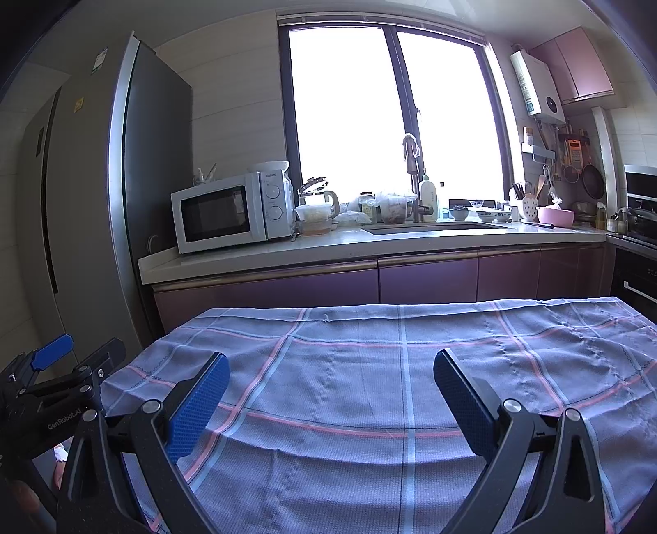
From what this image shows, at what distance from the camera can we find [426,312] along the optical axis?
1.248ft

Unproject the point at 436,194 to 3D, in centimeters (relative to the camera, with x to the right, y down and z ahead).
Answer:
(52.0, -43.9, 110.7)

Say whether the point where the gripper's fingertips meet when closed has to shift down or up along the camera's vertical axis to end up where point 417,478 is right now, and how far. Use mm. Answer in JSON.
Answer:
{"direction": "down", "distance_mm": 106}

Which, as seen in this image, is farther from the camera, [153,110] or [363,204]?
[363,204]

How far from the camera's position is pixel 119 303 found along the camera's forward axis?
0.58 meters

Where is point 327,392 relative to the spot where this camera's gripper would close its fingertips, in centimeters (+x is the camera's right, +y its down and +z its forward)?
(-0.5, 7.8, 12.0)

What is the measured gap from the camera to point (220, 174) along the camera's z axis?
1103 mm

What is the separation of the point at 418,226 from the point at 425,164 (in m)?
0.49

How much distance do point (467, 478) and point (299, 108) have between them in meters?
1.53

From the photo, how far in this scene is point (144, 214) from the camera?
0.69 meters

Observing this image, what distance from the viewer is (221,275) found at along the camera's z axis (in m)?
0.68

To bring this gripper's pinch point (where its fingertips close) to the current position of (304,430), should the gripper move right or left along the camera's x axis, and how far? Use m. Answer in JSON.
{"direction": "left", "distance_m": 0.024}

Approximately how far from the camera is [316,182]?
1.11 metres

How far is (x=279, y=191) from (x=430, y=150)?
0.99 metres

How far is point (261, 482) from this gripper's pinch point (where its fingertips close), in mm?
128

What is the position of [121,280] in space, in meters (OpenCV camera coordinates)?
(-0.635, -0.013, 0.574)

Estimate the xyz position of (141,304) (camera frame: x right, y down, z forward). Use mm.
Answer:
(-625, 68, 665)

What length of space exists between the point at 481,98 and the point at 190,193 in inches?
72.14

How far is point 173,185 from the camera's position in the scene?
88.7 cm

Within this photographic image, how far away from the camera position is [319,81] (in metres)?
1.09

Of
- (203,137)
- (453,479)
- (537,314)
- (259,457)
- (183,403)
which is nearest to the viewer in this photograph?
(183,403)

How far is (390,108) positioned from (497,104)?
0.85 meters

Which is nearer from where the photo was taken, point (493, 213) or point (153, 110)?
point (153, 110)

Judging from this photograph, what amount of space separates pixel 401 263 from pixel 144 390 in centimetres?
65.6

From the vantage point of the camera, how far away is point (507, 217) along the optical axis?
3.529 feet

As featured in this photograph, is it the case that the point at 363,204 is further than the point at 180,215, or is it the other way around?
the point at 363,204

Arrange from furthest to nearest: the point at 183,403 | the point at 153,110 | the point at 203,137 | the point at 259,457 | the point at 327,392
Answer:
the point at 203,137 > the point at 153,110 > the point at 327,392 > the point at 259,457 > the point at 183,403
